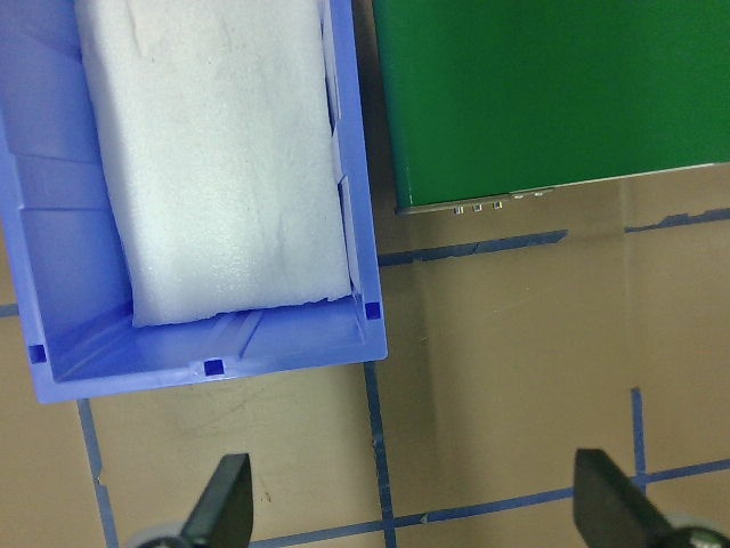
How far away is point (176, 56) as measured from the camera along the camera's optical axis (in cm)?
37.8

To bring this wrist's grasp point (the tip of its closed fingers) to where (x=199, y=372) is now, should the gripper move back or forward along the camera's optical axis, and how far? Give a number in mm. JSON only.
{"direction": "forward", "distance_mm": 143}

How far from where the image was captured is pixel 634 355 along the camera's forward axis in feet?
1.57

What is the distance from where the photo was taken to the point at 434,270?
17.76 inches

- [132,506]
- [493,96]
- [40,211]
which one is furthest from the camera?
[132,506]

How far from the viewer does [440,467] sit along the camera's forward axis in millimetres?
475

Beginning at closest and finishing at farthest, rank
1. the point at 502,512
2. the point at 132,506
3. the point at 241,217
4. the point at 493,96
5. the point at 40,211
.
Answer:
the point at 40,211 < the point at 493,96 < the point at 241,217 < the point at 132,506 < the point at 502,512

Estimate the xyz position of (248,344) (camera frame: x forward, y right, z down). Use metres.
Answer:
(0.334, -0.076, 0.043)

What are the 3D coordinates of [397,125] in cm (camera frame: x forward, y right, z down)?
(36.3, 2.0, -10.4)

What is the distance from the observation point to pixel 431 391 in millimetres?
465

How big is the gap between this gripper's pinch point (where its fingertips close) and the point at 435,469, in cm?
33.9

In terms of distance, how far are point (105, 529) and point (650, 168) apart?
1.727 feet

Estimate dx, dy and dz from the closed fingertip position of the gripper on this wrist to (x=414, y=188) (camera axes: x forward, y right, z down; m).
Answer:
(0.206, 0.020, -0.118)

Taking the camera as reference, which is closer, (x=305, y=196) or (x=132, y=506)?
(x=305, y=196)

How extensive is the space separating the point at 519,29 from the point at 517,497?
15.50 inches

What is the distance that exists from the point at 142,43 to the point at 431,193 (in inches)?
9.12

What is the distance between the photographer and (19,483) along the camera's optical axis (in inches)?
17.47

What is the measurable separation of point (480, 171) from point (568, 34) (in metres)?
0.11

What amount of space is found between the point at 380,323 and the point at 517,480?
0.882 ft

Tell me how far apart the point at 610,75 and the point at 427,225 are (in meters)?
0.17

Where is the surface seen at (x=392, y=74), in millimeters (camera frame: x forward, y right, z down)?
(359, 17, -137)

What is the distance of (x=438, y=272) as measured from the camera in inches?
17.78

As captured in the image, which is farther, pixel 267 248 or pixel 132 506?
pixel 132 506

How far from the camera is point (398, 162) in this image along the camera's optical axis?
1.208ft

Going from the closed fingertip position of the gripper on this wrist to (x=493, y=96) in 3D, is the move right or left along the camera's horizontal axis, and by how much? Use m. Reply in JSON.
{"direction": "right", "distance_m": 0.074}

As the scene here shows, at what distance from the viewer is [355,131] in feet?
0.97

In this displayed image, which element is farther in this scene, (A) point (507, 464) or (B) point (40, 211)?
(A) point (507, 464)
